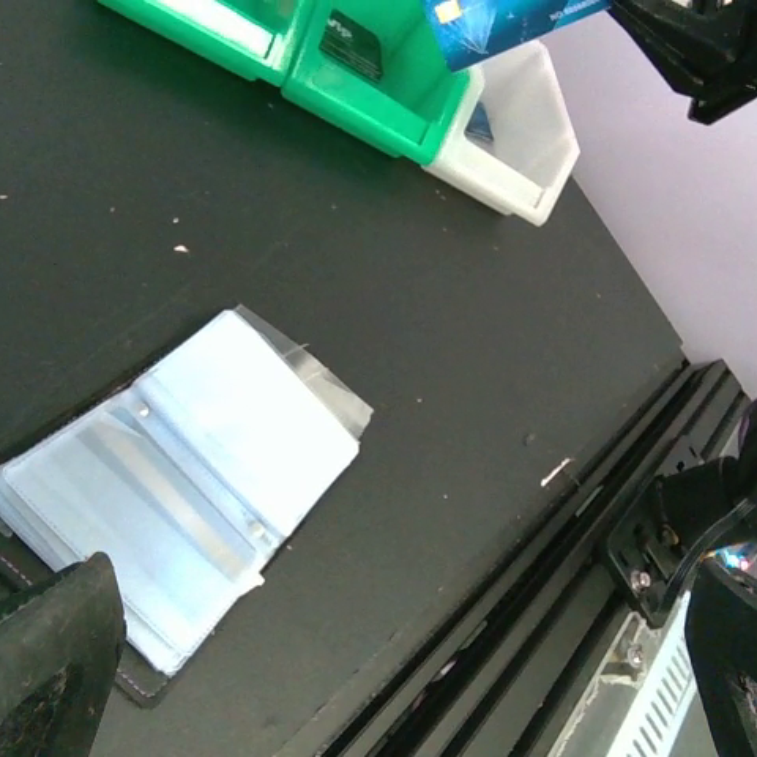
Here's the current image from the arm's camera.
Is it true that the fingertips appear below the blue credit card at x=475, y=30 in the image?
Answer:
yes
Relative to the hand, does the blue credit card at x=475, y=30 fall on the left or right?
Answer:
right
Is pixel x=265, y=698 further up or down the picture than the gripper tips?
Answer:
down
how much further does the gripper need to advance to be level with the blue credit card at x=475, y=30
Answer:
10.1 in
